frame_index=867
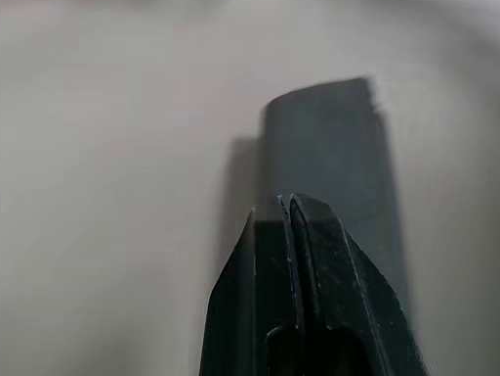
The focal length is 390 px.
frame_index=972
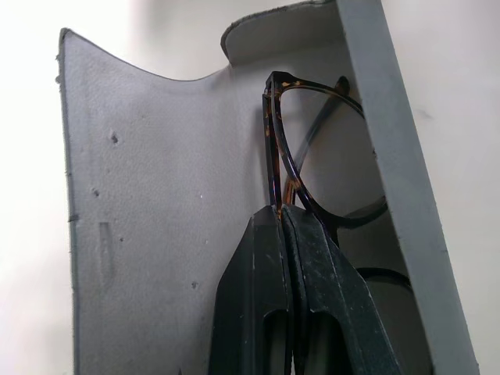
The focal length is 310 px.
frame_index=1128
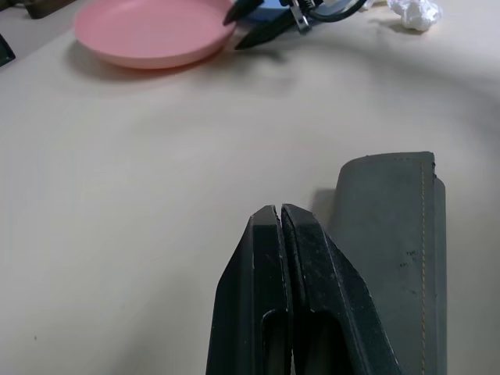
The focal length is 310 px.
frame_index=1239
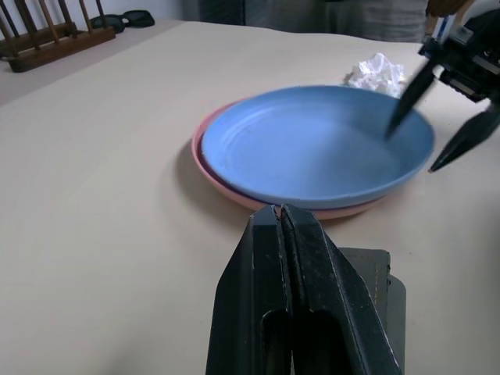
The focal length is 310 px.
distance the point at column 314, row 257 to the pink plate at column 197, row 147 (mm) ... 232
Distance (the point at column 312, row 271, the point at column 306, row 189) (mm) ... 195
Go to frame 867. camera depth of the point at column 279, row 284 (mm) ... 64
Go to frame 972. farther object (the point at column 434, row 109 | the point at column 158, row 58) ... point at column 158, row 58
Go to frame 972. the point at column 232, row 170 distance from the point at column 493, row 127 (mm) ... 96
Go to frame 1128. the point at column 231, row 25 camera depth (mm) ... 350
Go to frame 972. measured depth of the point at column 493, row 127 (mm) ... 109
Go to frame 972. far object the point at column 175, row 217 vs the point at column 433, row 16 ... point at column 433, row 16
